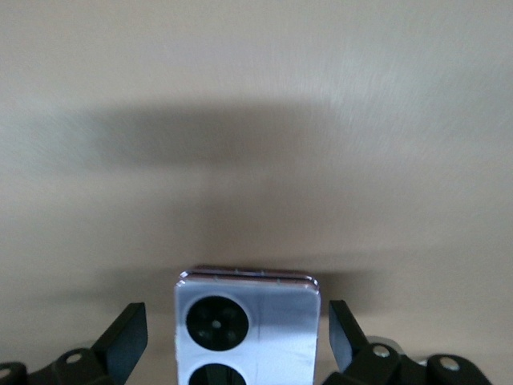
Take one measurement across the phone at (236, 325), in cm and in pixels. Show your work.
Physical size ≈ 7.0 cm
Edges: (176, 325), (317, 325)
Apparent size = 317 - 176 = 141 px
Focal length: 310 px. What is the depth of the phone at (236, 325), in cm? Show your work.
Distance from the camera = focal length * physical size / apparent size = 310 * 7.0 / 141 = 15.4 cm
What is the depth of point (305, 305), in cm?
14.9
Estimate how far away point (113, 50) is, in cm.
14.0
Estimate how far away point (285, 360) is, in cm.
15.6
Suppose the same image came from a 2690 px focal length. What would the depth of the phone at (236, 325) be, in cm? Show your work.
Distance from the camera = focal length * physical size / apparent size = 2690 * 7.0 / 141 = 133.5 cm
